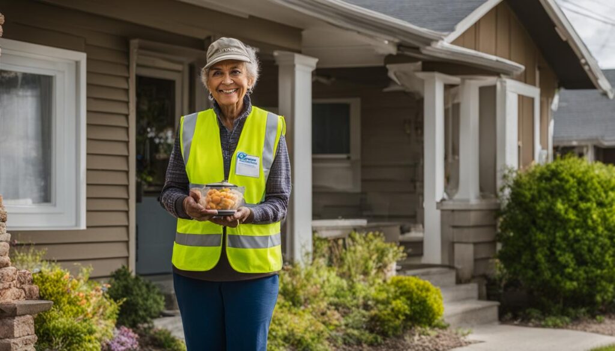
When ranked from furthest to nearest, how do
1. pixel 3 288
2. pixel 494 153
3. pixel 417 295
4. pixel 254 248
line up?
1. pixel 494 153
2. pixel 417 295
3. pixel 3 288
4. pixel 254 248

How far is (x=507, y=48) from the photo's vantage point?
39.8ft

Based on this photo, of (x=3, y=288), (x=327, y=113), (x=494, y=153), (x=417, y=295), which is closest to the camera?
(x=3, y=288)

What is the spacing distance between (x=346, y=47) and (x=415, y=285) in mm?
3106

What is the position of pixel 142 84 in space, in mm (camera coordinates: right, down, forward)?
(-1701, -939, 9062)

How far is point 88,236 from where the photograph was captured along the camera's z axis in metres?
7.17

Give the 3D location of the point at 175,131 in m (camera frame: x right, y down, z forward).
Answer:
(-1.40, -0.46, 9.32)

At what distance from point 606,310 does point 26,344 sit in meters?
7.59

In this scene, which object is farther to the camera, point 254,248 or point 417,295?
point 417,295

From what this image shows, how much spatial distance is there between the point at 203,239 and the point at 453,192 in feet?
27.4

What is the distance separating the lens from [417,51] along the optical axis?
9711 millimetres

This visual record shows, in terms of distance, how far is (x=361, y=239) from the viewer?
9.27 m

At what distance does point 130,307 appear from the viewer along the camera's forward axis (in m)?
6.91

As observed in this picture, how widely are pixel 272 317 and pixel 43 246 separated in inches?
74.5

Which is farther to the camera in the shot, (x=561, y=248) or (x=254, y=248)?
(x=561, y=248)

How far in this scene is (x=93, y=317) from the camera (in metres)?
6.21

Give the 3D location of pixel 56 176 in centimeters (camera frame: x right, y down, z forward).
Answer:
(-196, 1, 688)

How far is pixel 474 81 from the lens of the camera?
1105 cm

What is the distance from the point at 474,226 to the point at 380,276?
224 cm

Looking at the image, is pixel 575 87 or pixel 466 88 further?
pixel 575 87

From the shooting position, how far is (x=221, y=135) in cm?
337

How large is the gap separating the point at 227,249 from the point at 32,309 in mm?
2213

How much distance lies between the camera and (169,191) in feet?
10.9
